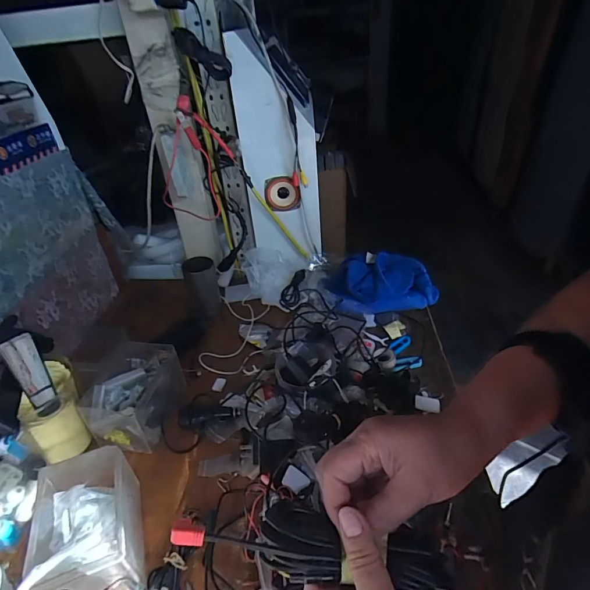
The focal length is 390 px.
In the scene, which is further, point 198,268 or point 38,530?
point 198,268

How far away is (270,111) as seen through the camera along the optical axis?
2.767ft

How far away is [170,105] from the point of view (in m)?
0.728

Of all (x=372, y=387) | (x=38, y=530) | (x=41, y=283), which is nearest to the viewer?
(x=38, y=530)

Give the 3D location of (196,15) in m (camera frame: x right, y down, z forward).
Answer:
(-0.168, -0.477, 0.660)

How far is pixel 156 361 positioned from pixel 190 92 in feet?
1.617

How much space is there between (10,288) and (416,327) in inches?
27.59

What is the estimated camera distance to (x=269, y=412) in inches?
23.61

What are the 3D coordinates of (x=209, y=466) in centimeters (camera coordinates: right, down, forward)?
(-12.2, 24.3, 54.9)

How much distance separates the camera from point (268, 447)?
19.91 inches

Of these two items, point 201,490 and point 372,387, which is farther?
point 372,387

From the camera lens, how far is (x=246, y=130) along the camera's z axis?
90.2 cm

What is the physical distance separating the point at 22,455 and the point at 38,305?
0.273m

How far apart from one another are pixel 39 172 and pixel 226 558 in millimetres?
696

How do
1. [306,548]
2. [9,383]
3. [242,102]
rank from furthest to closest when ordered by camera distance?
[242,102]
[9,383]
[306,548]

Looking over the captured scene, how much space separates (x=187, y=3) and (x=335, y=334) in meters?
0.605

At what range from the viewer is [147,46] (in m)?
0.678

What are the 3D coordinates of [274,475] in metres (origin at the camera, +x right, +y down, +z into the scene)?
(-0.026, 0.234, 0.501)

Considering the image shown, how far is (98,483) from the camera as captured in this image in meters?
0.498

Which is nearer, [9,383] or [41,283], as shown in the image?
[9,383]

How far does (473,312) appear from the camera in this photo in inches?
69.03

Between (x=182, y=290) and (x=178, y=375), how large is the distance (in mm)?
347

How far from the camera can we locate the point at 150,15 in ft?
2.144
